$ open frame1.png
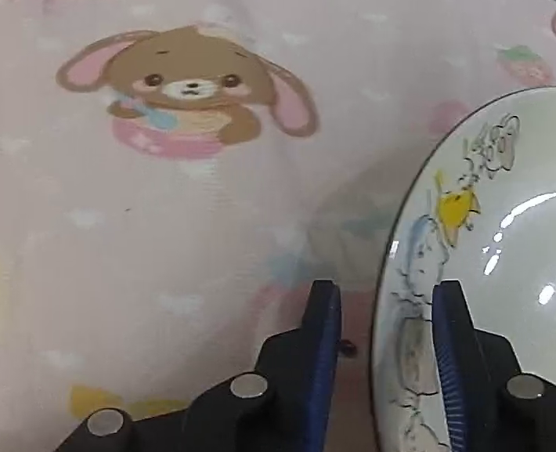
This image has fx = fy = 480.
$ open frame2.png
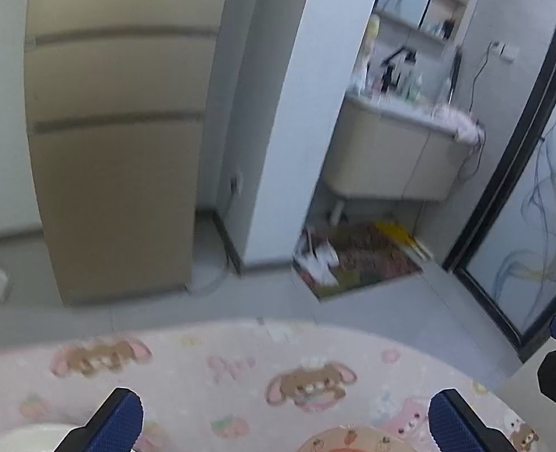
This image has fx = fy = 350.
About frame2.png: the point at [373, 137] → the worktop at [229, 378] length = 1215 millimetres
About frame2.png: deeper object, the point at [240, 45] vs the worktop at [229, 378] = the point at [240, 45]
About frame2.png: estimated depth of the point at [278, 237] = 1484 millimetres
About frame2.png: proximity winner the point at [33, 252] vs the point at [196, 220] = the point at [33, 252]
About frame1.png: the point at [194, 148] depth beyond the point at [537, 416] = 87 millimetres
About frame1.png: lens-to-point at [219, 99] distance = 161 millimetres
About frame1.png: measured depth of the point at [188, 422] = 82 millimetres
